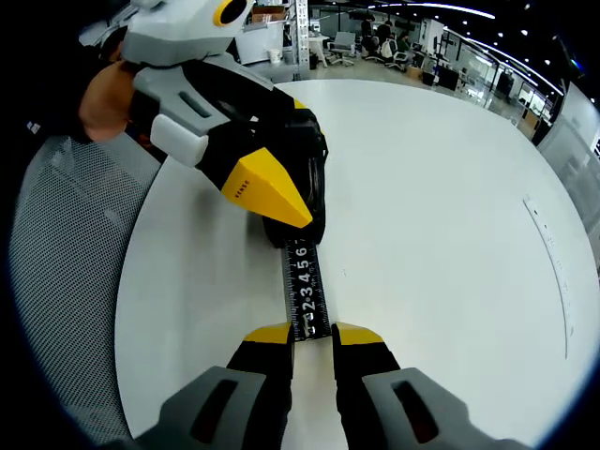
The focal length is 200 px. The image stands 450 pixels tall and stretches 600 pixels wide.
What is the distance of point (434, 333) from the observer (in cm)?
11.3

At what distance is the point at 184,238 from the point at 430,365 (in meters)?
0.238

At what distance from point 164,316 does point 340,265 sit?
0.156 m

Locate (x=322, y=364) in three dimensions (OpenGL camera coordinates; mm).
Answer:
(9, -88, -110)

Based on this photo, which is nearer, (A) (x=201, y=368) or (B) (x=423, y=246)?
(A) (x=201, y=368)

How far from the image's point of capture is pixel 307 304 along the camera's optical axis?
11.8cm

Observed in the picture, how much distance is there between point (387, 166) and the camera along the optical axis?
20.5cm

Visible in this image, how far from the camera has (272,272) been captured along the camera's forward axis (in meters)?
0.147

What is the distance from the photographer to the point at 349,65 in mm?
3116

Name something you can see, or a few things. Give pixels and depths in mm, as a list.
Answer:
- blade (305, 291): 121 mm

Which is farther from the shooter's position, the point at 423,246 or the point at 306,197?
the point at 423,246

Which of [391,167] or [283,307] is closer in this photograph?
[283,307]

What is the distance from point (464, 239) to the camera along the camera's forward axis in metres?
0.152

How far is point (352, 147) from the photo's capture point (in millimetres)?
225

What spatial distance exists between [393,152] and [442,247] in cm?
13.4

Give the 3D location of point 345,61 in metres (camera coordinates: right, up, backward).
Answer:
(0.805, 3.610, -3.049)

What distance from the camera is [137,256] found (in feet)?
0.517

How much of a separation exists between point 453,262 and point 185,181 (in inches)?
12.06
